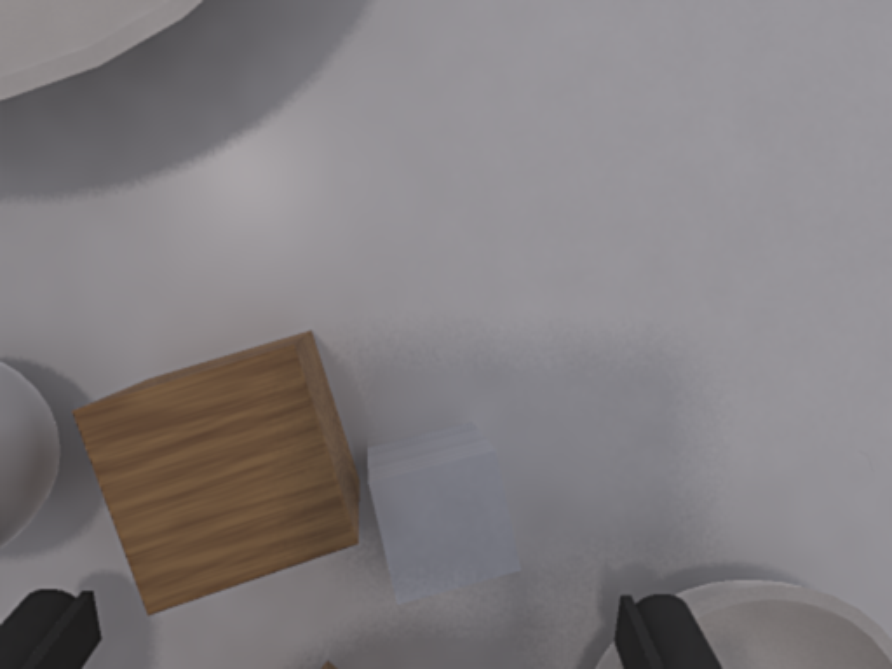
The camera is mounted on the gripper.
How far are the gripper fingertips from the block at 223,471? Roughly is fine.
~0.04m
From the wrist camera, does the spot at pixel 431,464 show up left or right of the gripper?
right
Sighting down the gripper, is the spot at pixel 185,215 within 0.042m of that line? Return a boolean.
false
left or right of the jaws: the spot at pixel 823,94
right
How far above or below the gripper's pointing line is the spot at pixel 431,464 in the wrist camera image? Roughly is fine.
up by 0.03m
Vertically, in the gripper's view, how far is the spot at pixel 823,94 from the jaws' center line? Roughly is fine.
up by 0.10m
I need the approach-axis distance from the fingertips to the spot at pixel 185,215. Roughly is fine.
~0.04m
